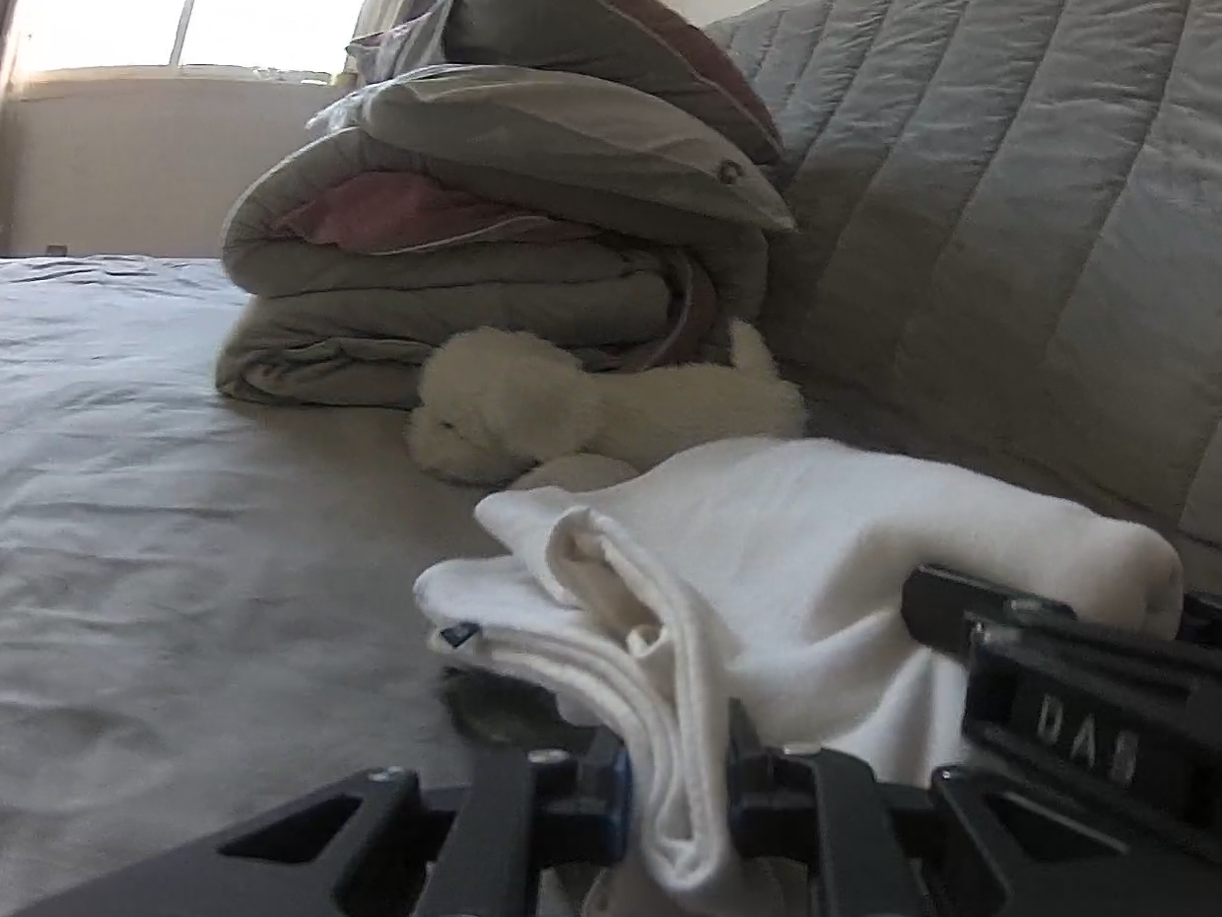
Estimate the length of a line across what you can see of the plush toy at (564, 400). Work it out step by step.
True size ≈ 26.8 cm
Opposite edges: (411, 414), (783, 380)
Size in the image = √((783 - 411)² + (414 - 380)²) = 374 px
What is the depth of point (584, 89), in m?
0.498
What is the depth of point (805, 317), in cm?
67.1
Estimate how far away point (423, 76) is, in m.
0.449
